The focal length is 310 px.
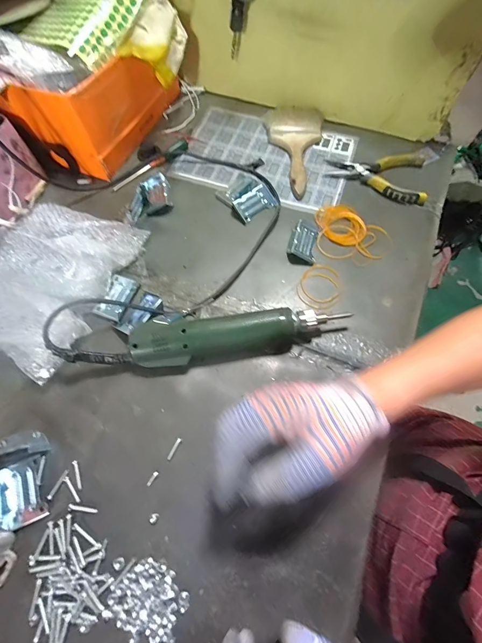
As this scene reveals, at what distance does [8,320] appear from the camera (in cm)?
33.9

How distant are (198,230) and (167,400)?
0.780 ft

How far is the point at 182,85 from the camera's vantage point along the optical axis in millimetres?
567

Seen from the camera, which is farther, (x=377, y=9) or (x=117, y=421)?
(x=377, y=9)

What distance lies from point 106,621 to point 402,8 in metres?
0.74

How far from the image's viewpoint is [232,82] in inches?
21.11

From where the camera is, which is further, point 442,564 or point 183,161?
point 183,161

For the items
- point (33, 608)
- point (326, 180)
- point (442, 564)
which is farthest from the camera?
point (326, 180)

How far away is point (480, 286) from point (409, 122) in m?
1.06

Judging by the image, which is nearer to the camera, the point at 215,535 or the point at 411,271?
the point at 215,535

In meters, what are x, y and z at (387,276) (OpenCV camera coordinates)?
(0.192, -0.059, 0.401)

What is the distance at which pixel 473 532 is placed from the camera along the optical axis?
294mm

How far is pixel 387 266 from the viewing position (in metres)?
0.41

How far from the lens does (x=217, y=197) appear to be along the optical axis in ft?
1.51

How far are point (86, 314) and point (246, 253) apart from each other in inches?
8.65

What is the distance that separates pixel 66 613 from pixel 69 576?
2.6 centimetres

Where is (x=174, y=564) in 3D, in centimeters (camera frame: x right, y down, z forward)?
(-6.1, 22.2, 28.1)

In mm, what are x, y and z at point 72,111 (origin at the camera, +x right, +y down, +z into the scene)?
(-216, -269, 393)

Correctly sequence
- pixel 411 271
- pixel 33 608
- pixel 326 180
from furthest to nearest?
pixel 326 180 → pixel 411 271 → pixel 33 608

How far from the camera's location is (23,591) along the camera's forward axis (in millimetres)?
272

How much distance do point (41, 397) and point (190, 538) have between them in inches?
8.65

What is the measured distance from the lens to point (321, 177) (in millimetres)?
476

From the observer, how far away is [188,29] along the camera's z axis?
498 millimetres
